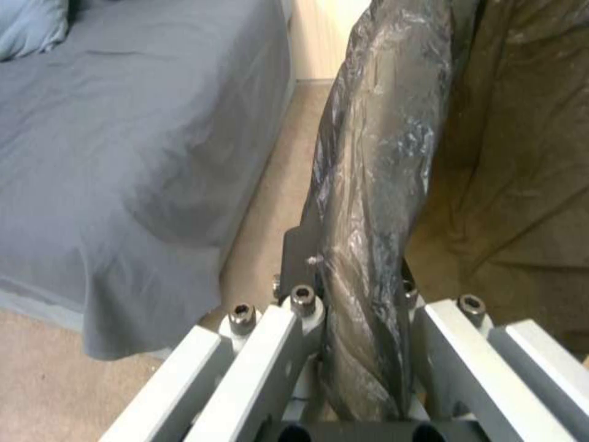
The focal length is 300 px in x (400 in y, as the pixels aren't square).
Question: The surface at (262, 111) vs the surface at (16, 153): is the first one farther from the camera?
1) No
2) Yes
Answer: 2) Yes

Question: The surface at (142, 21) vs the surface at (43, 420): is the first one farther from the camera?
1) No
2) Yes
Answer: 2) Yes

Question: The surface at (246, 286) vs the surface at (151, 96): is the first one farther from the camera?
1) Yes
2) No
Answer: 1) Yes

